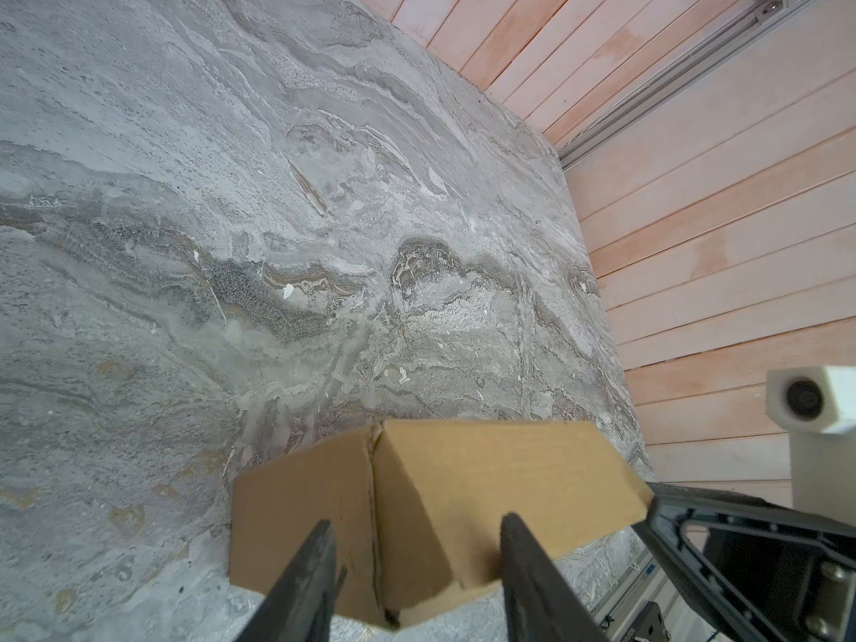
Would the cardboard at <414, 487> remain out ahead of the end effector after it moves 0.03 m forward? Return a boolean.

False

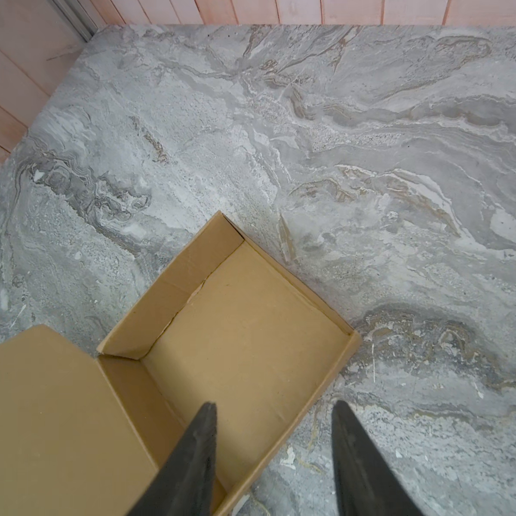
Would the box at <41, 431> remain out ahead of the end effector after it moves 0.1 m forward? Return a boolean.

False

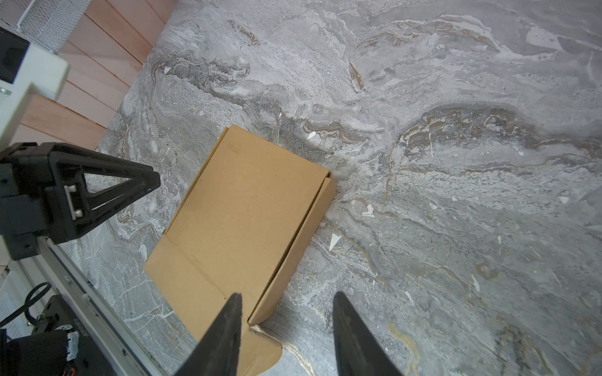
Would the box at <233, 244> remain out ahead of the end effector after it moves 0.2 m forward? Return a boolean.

False

